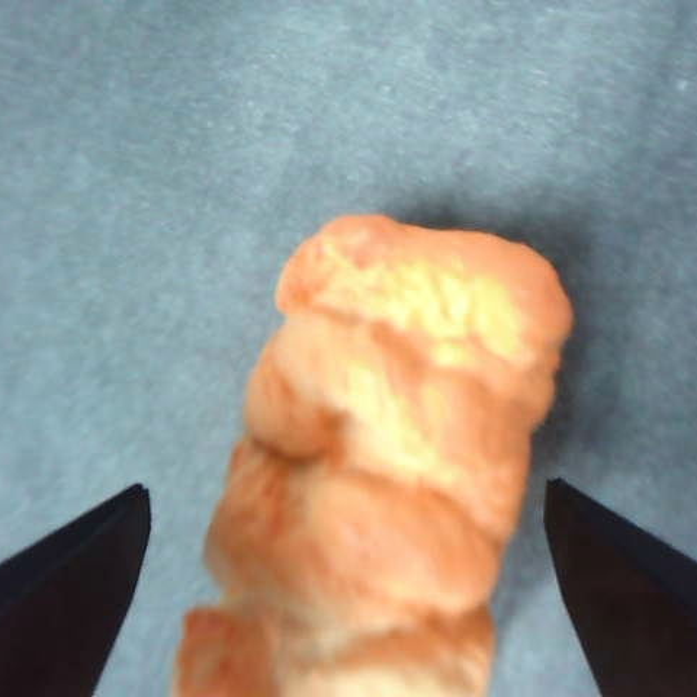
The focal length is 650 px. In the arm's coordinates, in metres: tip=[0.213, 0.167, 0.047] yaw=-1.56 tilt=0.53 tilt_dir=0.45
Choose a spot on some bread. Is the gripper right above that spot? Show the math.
Bread: pixel (392, 436)
Going straight down, the gripper lands at: (352, 503)
Gap right in the picture ~ 0.010 m
Gap up in the picture ~ 0.013 m
Picture right, in the arm's axes = (cos(yaw), sin(yaw)) = (cos(-1.56), sin(-1.56)) = (0.011, -1.000)
Picture up, in the arm's axes = (-sin(yaw), cos(yaw)) = (1.000, 0.011)
Move = gap right * picture right + gap up * picture up = 0.010 * (0.011, -1.000) + 0.013 * (1.000, 0.011) = (0.013, -0.010) m
Goal = tip + move = (0.213, 0.167) + (0.013, -0.010) = (0.226, 0.157) m
Distance to move = sqrt(0.013**2 + (-0.010)**2) = 0.016 m
Lined up (within 0.02 m)? 0.016 < 0.02, so yes
